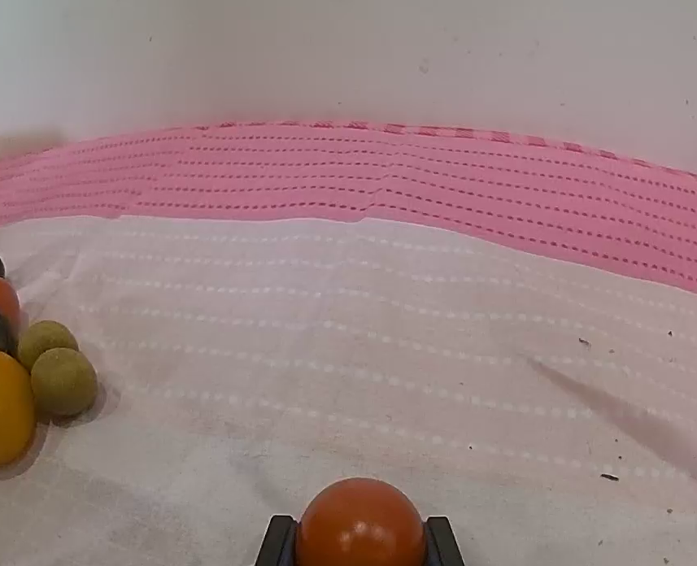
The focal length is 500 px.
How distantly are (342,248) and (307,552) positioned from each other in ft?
0.497

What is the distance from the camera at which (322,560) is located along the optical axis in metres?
0.093

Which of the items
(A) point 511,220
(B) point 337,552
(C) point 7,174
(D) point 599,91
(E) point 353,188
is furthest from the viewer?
(C) point 7,174

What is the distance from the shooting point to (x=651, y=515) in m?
0.116

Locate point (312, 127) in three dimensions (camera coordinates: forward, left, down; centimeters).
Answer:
(36.3, 2.6, -11.8)

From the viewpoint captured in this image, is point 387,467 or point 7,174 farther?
point 7,174

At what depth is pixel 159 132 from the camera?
15.33 inches

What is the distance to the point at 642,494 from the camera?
0.400ft

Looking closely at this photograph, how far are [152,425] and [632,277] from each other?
215mm

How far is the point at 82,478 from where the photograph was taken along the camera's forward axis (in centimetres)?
13.6

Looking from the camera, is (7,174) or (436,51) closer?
(436,51)

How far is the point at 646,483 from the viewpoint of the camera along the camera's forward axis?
125mm

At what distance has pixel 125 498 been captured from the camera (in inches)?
5.14

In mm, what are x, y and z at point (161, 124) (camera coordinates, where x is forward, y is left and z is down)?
(406, 160, -145)

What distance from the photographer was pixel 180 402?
0.525ft

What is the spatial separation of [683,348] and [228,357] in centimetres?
18.2

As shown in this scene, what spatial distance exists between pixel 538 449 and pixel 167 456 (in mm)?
116
